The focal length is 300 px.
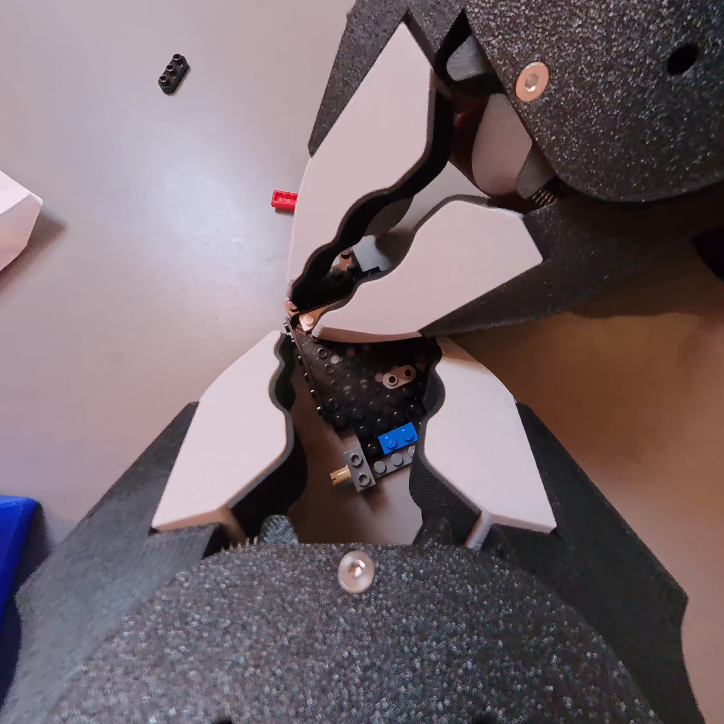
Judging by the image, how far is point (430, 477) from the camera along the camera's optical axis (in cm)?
6.9

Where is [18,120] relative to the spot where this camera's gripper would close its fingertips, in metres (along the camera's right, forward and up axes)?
(-0.184, 0.021, 0.121)

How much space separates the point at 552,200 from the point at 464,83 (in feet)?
0.115

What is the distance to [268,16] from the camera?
0.598 ft

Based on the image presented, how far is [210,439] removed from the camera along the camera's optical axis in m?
0.076

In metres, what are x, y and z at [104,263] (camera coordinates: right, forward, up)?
(-0.127, 0.150, 0.049)

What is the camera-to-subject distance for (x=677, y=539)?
0.431 ft

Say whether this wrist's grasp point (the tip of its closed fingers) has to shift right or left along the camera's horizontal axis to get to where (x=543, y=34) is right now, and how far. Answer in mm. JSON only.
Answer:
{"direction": "right", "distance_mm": 36}

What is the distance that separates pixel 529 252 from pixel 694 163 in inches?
1.15

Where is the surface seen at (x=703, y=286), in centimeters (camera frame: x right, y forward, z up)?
(17.3, 15.4, 3.8)

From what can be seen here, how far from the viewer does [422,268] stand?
0.092 m

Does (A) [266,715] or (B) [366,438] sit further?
(B) [366,438]

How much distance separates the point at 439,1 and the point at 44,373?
0.197 m

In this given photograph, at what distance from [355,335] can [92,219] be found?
6.01 inches

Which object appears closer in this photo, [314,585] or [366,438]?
[314,585]

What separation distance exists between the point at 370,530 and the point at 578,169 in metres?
0.137

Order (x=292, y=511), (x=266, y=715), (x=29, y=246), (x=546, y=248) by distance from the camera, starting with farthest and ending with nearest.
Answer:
(x=29, y=246)
(x=292, y=511)
(x=546, y=248)
(x=266, y=715)

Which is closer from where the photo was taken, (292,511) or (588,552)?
(588,552)

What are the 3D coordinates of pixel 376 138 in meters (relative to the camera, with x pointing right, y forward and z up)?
(0.004, 0.085, 0.062)

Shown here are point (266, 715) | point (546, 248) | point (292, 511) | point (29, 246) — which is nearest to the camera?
point (266, 715)

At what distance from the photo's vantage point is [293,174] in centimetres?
16.2

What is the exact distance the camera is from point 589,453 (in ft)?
0.452

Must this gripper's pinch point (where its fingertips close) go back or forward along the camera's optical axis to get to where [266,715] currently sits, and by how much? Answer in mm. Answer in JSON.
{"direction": "back", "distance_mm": 107}

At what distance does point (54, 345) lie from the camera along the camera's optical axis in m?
0.141

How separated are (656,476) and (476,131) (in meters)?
0.163

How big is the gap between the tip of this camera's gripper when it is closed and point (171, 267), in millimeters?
101

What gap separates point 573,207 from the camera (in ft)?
0.227
